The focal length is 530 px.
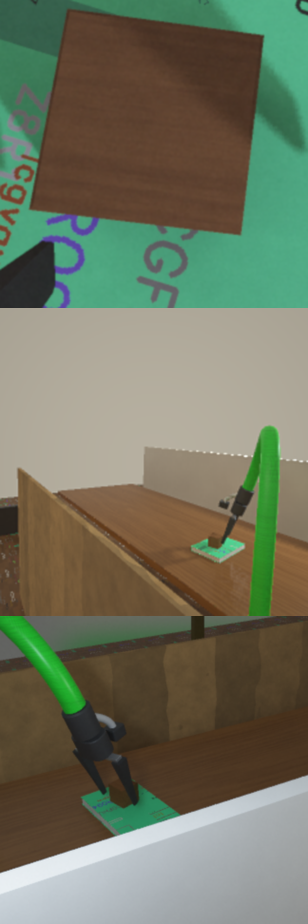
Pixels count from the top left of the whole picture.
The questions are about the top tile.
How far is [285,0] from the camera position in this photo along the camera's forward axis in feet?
0.51

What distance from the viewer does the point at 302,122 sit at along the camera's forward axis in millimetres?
150

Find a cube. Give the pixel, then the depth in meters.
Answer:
(150, 123), 0.111 meters

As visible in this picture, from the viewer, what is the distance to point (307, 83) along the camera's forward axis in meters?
0.15

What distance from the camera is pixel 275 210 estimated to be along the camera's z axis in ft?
0.49
